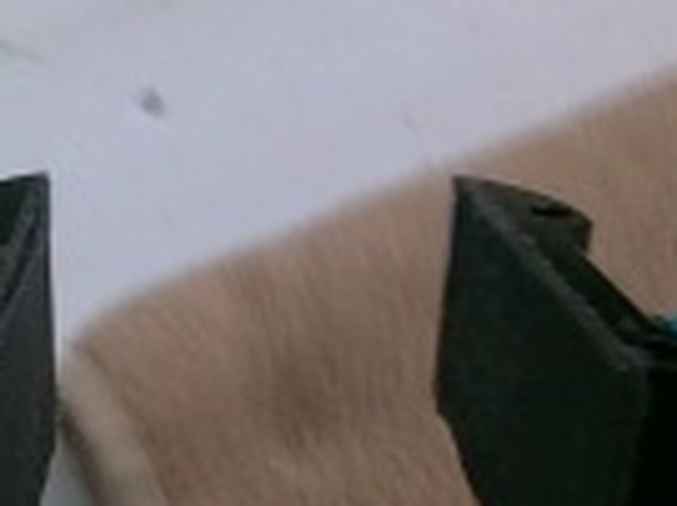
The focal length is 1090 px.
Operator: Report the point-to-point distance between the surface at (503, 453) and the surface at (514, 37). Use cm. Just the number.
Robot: 17.3
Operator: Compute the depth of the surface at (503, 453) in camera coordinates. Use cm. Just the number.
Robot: 9.6
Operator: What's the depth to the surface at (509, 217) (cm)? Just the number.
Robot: 9.9
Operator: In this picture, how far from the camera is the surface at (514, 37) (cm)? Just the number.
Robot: 25.5
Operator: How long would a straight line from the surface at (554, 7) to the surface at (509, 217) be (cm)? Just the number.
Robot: 17.5
